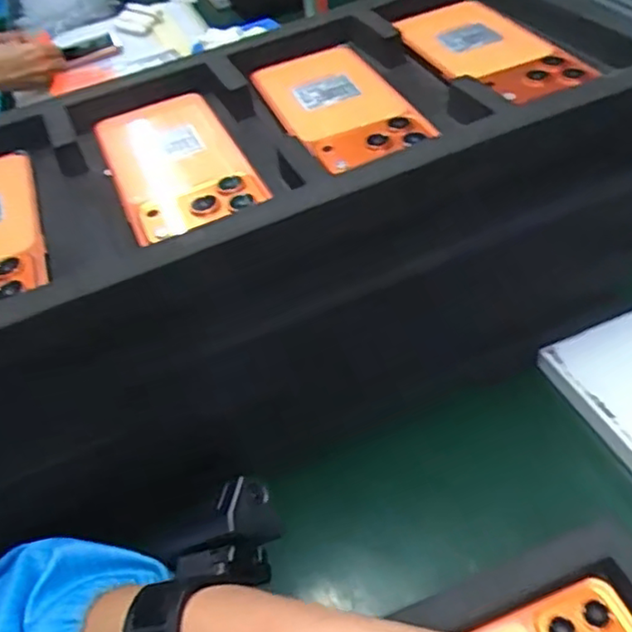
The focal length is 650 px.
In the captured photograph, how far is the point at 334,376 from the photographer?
397mm

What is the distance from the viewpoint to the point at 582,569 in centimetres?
34.0

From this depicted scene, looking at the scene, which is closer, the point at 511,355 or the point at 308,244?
the point at 308,244

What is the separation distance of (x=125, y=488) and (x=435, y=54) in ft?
1.130

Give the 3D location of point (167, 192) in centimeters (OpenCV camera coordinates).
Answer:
(-8.4, -7.1, 37.0)

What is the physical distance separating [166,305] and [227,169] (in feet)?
0.334

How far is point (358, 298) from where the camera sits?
0.361m

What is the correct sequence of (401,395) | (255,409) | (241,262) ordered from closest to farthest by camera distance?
(241,262) → (255,409) → (401,395)

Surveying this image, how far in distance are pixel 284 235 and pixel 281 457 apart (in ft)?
0.595

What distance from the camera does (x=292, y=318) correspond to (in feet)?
1.146

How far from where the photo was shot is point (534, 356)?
486 millimetres

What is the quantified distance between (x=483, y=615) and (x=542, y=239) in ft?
0.704

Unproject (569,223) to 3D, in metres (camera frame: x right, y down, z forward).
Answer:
(0.153, -0.056, 0.391)

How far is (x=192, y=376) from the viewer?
1.143 feet

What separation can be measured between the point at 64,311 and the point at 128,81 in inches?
8.61

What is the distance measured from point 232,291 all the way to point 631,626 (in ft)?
0.853

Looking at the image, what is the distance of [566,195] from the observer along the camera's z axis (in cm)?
37.7

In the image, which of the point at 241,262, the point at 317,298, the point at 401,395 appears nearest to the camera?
the point at 241,262

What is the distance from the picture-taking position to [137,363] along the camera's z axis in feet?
1.073

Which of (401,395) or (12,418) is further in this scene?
(401,395)

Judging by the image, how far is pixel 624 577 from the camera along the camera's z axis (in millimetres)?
334

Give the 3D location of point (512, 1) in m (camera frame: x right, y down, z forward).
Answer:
(0.139, -0.223, 0.461)

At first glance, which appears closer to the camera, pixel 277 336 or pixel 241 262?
pixel 241 262
